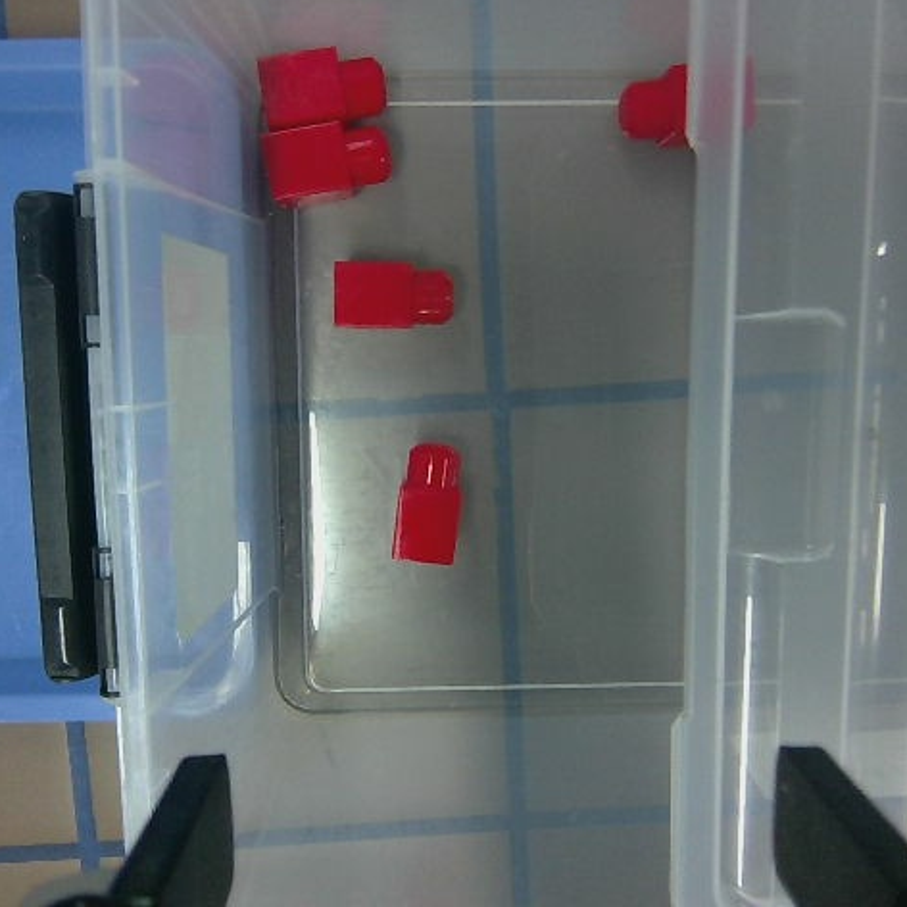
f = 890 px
Measured at the fingertips, my distance to the red block @ (310,89) is 34.4 cm.
